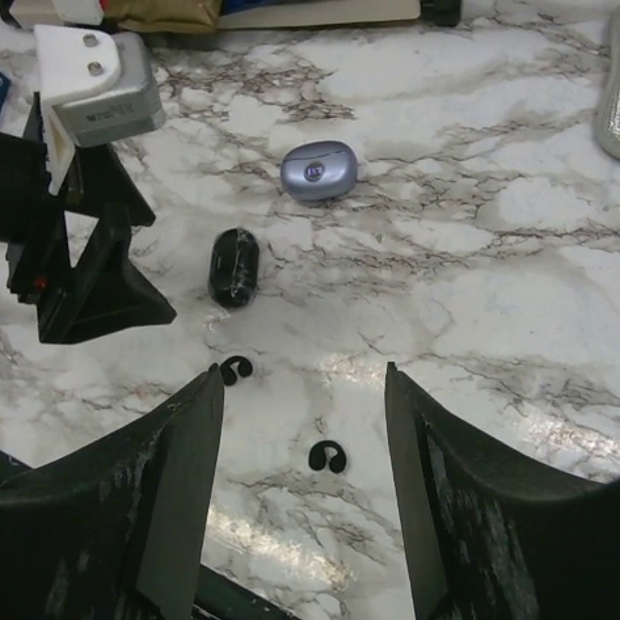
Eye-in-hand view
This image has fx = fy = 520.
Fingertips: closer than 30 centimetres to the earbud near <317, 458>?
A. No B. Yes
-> B
